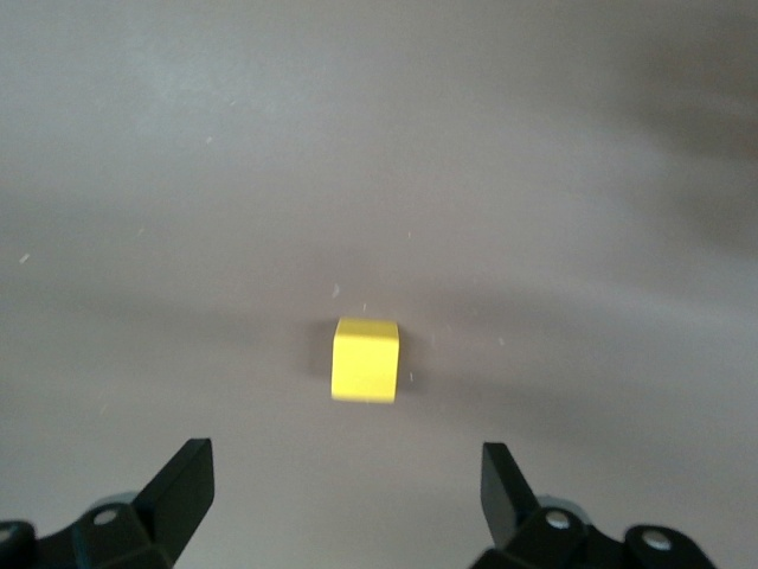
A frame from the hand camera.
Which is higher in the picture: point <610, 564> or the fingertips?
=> the fingertips
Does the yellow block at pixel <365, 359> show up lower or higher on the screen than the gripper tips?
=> higher
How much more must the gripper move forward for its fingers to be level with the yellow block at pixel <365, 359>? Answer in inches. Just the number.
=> 7.3
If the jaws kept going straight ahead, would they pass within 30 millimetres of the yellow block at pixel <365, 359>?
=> yes
